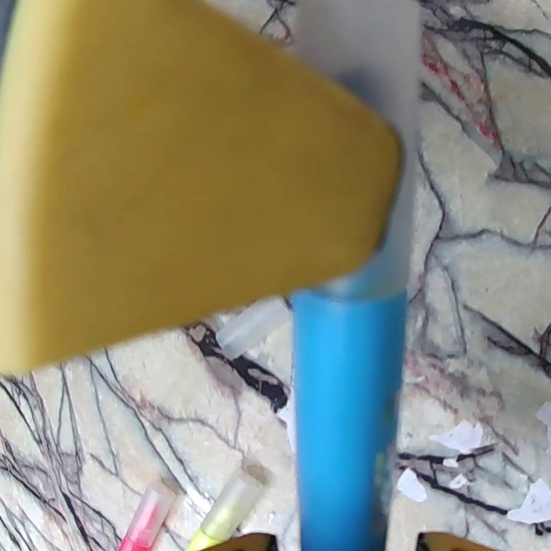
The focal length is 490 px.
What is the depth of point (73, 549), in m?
0.224
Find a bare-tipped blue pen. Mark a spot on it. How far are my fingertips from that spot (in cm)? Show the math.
Where the fingertips would meet: pixel (360, 518), depth ≈ 9.0 cm
Bare-tipped blue pen: pixel (362, 378), depth ≈ 7.1 cm
Forward = object depth − fingertip depth = 7.1 − 9.0 = -1.9 cm
Right of the fingertips ≈ 0.0 cm
Down from the fingertips ≈ -3.4 cm
Straight-line distance = √(forward² + right² + down²) = √((-1.9)² + 0.0² + (-3.4)²) = 3.9 cm
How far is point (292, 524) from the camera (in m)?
0.202
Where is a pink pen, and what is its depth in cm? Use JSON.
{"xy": [158, 499], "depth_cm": 21.2}
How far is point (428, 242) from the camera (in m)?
0.223
